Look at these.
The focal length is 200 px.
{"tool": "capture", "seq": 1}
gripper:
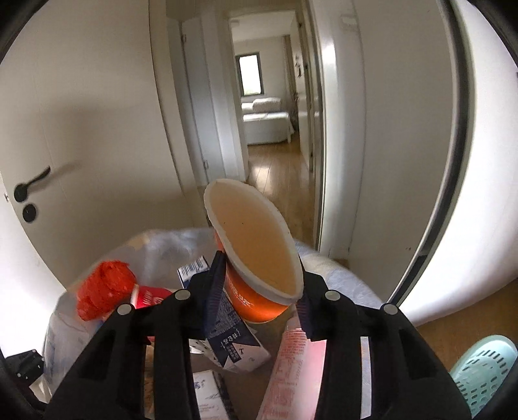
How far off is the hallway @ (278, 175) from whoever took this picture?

242.2 cm

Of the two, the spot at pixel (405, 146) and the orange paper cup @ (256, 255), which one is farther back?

the spot at pixel (405, 146)

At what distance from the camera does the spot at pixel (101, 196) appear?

52.6 cm

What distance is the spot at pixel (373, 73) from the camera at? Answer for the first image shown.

53.1 cm

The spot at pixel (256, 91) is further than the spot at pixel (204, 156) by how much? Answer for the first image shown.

193.6 cm

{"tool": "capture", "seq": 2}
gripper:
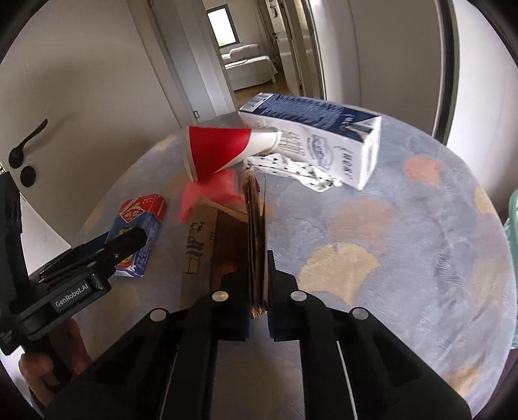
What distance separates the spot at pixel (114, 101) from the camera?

49.1 cm

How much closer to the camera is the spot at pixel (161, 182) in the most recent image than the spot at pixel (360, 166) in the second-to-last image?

59.7 cm

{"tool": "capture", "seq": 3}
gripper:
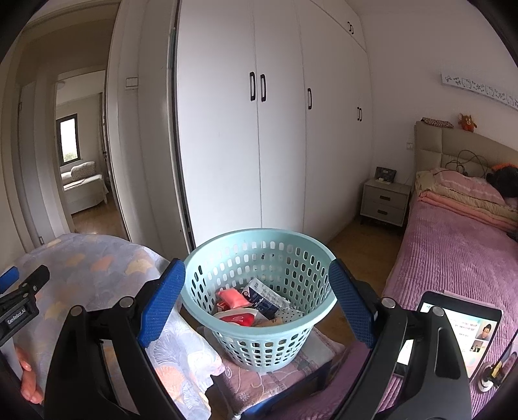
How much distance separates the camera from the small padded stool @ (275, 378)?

31.5 cm

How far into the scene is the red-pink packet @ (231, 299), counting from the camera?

38.5 cm

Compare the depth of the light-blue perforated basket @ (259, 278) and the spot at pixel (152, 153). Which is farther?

the spot at pixel (152, 153)

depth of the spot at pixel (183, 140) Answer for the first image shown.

110.7 cm

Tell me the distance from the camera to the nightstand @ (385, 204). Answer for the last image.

163.9 cm

